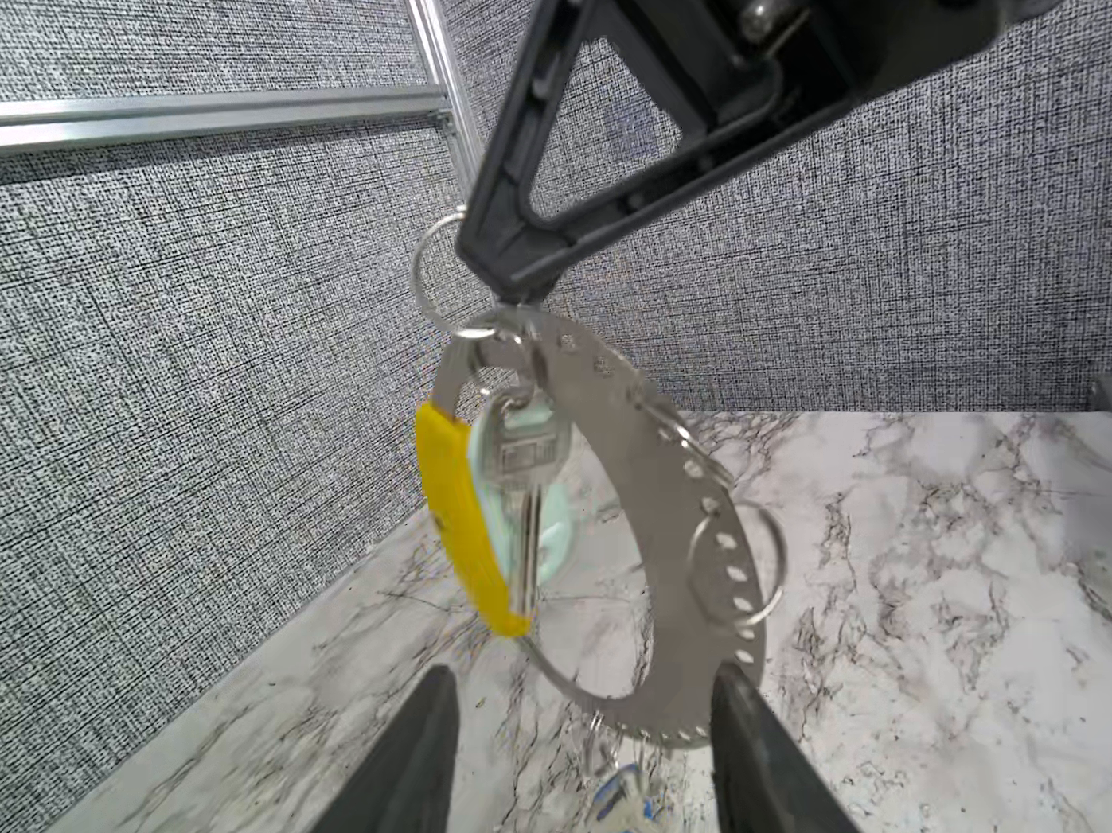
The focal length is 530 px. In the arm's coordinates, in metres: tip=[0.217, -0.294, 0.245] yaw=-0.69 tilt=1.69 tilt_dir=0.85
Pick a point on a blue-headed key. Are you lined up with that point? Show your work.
Blue-headed key: pixel (622, 807)
Spot straight below the gripper: below the picture
Gap right in the picture ≈ -0.036 m
Gap up in the picture ≈ 0.145 m
Picture right, in the arm's axes = (cos(yaw), sin(yaw)) = (cos(-0.69), sin(-0.69)) = (0.771, -0.637)
Picture up, in the arm's axes = (-sin(yaw), cos(yaw)) = (0.637, 0.771)
Move = gap right × picture right + gap up × picture up = -0.036 × (0.771, -0.637) + 0.145 × (0.637, 0.771) = (0.065, 0.135) m
Goal = tip + move = (0.217, -0.294) + (0.065, 0.135) = (0.282, -0.159) m
Length of the move = √(0.065² + 0.135²) = 0.150 m
Lined up (within 0.02 m)? 0.150 ≥ 0.02, so no
